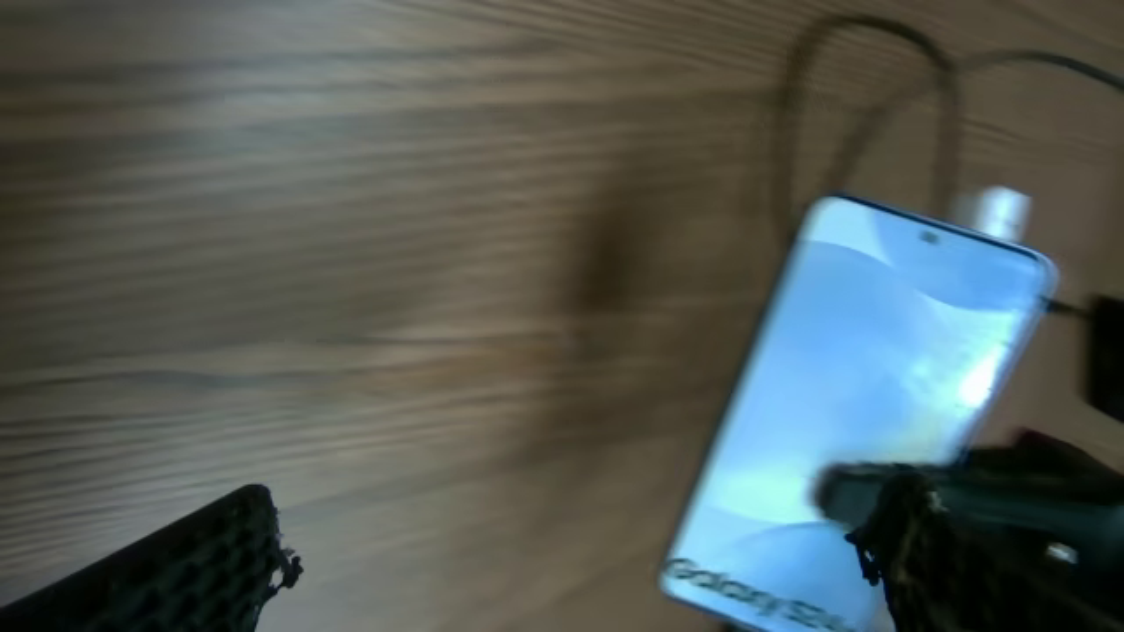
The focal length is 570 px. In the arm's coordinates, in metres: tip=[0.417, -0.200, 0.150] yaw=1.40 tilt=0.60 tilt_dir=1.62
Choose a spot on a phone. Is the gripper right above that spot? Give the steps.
Phone: pixel (907, 306)
Going straight down, the gripper lands at: (334, 293)
Gap right in the picture ≈ 0.134 m
Gap up in the picture ≈ 0.012 m (as if seen from straight overhead; perspective puts the point's pixel below the landing spot)
Picture right, in the arm's axes = (cos(yaw), sin(yaw)) = (cos(1.40), sin(1.40)) = (0.170, 0.985)
Picture up, in the arm's axes = (-sin(yaw), cos(yaw)) = (-0.985, 0.170)
Move = gap right × picture right + gap up × picture up = 0.134 × (0.170, 0.985) + 0.012 × (-0.985, 0.170) = (0.011, 0.134) m
New position = tip + move = (0.417, -0.200) + (0.011, 0.134) = (0.428, -0.066) m
Distance to move = √(0.011² + 0.134²) = 0.134 m
Lined up (within 0.02 m)? 0.134 ≥ 0.02, so no
